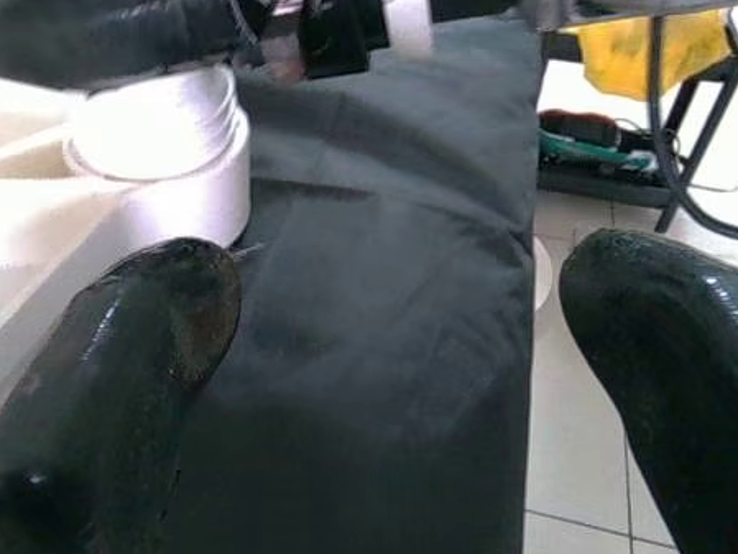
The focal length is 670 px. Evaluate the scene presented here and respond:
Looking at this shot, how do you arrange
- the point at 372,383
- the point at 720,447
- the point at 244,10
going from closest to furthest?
the point at 720,447 < the point at 244,10 < the point at 372,383

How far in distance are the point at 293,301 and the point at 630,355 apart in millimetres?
134

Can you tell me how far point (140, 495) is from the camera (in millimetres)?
68

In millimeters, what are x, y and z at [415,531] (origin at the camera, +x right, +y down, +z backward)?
(10, 57, -155)

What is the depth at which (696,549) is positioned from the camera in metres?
0.074

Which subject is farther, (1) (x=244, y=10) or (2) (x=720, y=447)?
(1) (x=244, y=10)

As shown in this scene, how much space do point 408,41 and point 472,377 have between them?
9.2 cm

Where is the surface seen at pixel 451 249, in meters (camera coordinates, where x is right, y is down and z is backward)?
(0.028, -0.010, -0.229)

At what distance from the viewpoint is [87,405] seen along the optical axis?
2.45 inches

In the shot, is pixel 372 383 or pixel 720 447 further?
pixel 372 383

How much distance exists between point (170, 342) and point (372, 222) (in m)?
0.165

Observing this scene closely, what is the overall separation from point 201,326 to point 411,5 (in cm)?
9.3

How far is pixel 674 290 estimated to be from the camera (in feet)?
0.248

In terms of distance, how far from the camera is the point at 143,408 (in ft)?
0.226

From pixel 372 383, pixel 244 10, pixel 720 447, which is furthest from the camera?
pixel 372 383

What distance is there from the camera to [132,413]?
0.067m

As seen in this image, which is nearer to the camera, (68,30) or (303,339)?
(68,30)

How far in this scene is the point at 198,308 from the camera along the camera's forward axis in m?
0.086

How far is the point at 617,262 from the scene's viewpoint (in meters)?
0.089

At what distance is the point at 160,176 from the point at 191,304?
10.6cm

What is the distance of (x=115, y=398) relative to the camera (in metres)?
0.065

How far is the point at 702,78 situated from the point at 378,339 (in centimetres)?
81.7

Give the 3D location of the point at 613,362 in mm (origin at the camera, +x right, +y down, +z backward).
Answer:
(32, 11, -88)
